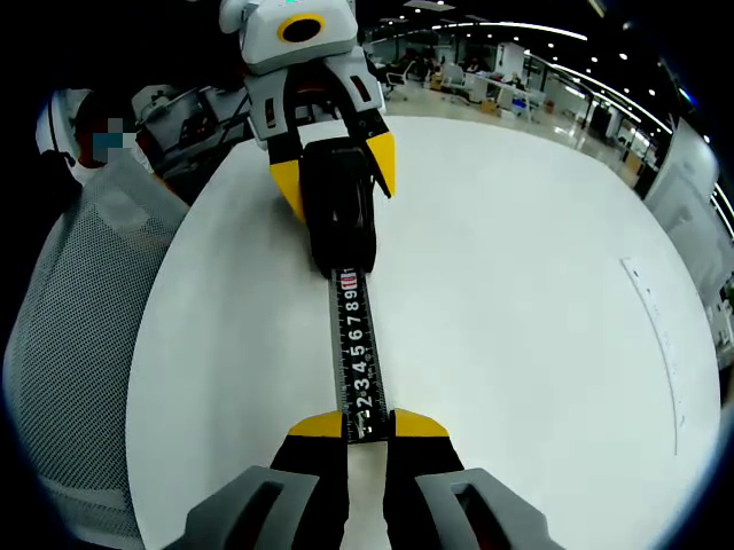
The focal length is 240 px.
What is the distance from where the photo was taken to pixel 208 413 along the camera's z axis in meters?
0.120

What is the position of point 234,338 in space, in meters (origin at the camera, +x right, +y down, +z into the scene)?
(-0.094, 0.033, 0.149)

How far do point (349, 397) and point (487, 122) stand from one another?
3.378 m

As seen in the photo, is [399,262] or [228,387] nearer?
[228,387]

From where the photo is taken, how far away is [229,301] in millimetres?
164

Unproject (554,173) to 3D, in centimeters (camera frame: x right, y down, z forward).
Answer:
(29.3, -18.7, 26.9)

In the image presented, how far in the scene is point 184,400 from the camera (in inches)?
4.83

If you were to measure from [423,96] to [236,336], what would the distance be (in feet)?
13.262

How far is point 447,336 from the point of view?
0.147 meters

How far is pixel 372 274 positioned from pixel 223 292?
119 mm

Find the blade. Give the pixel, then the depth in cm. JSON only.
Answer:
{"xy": [356, 344], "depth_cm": 13.4}

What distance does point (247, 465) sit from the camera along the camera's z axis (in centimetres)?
10.4

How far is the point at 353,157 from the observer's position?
5.02 inches

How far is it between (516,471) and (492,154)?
1.219 ft

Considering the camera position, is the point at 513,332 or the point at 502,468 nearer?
the point at 502,468

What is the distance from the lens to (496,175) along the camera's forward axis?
0.247 meters

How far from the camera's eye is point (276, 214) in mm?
214

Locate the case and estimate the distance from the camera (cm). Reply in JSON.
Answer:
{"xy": [342, 218], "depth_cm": 14.8}

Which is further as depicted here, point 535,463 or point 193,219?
point 193,219
